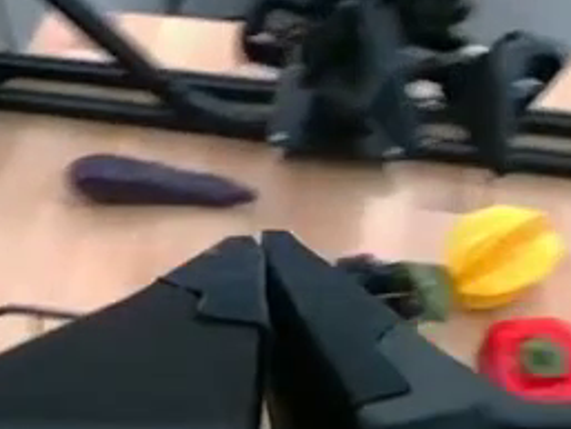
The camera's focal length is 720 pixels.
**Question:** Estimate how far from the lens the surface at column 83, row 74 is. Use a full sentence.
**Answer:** In camera coordinates, the surface at column 83, row 74 has a depth of 71.4 cm.

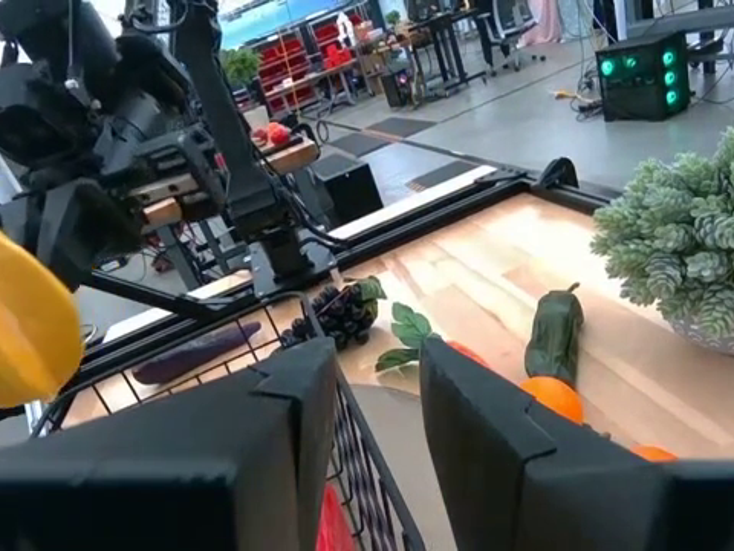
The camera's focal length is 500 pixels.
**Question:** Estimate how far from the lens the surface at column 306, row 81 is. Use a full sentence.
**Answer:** In camera coordinates, the surface at column 306, row 81 has a depth of 488.8 cm.

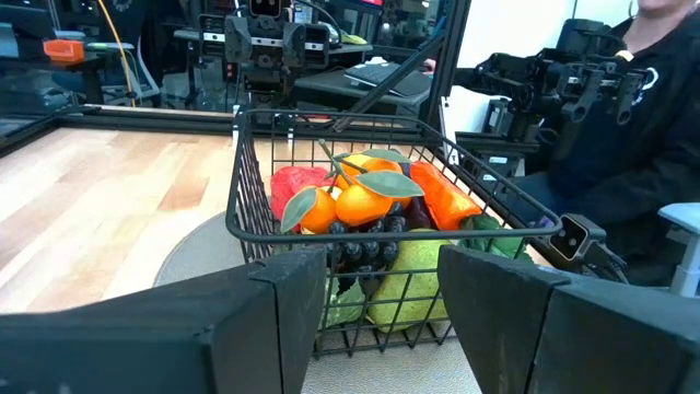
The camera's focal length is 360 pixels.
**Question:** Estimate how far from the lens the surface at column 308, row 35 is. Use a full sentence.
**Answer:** In camera coordinates, the surface at column 308, row 35 has a depth of 53.2 cm.

